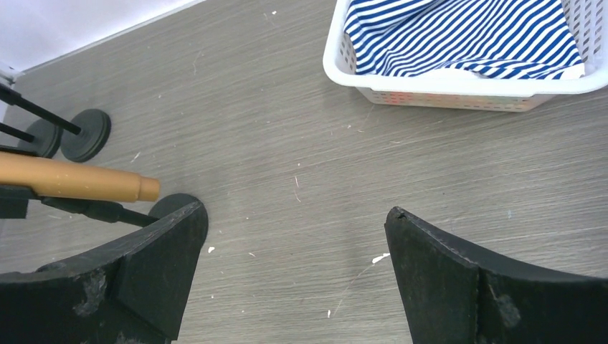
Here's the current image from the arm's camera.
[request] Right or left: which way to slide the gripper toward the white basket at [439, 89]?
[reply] right
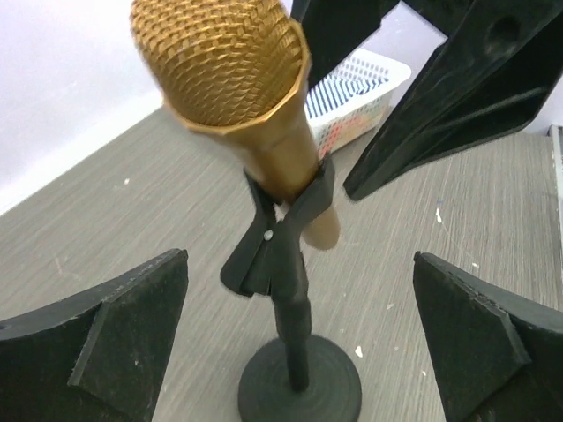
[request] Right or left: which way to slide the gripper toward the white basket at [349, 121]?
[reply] right
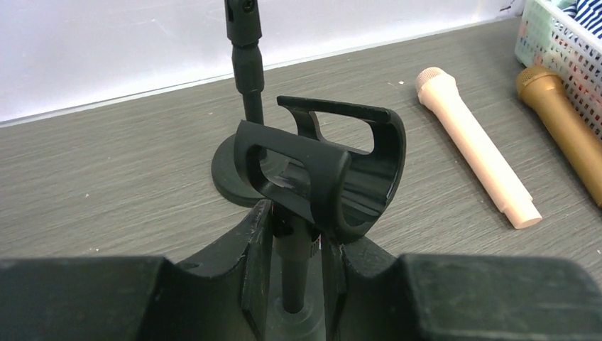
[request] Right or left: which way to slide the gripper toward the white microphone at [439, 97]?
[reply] right
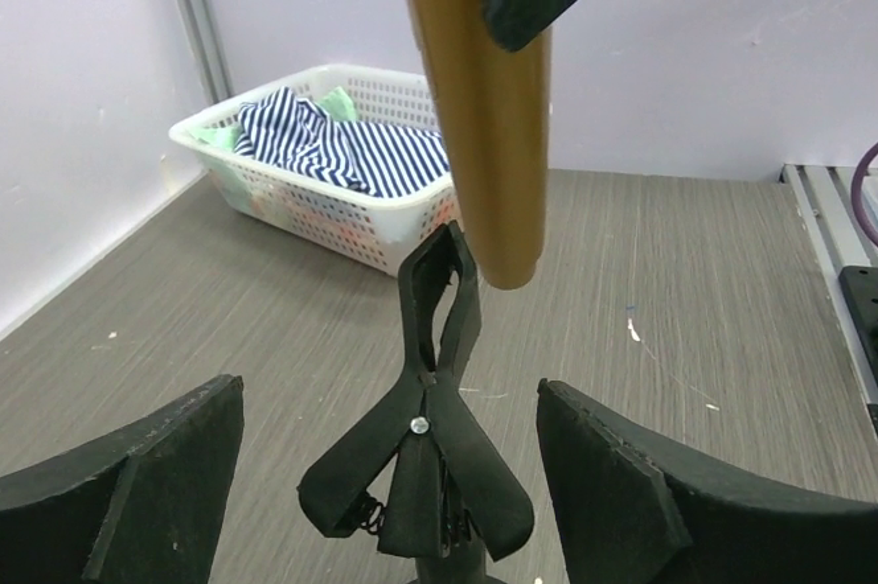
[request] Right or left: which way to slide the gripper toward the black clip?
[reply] right
